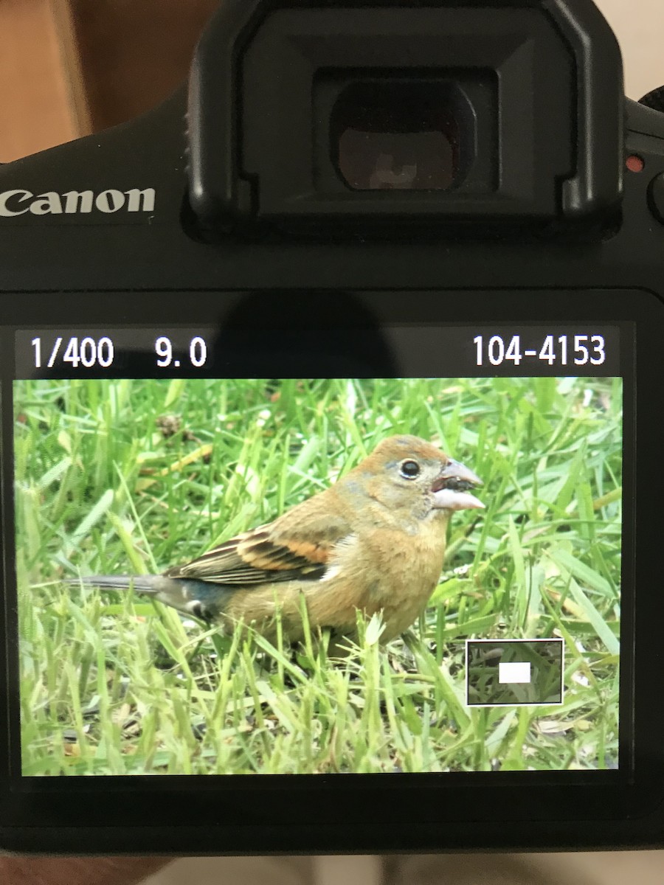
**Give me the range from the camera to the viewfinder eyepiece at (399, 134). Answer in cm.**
It's roughly 12.7 cm from the lens.

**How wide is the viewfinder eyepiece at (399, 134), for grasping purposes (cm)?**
1.4 cm or so.

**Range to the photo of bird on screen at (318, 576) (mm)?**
The depth is 126 mm.

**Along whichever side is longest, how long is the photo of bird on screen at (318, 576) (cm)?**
6.0 cm or so.

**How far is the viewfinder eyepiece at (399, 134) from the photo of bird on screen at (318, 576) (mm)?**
It comes to 46 mm.

